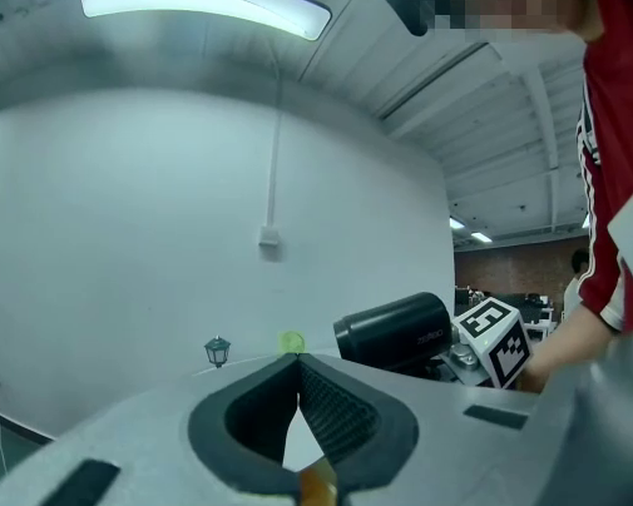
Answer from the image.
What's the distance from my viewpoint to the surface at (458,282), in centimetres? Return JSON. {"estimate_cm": 488.7}
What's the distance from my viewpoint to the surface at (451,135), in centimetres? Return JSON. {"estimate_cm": 165.4}
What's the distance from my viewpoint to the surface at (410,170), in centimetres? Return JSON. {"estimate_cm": 163.3}
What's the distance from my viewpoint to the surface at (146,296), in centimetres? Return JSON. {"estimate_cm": 60.6}
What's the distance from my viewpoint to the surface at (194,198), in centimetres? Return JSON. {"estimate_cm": 76.0}
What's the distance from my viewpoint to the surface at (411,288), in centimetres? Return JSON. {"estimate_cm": 140.4}
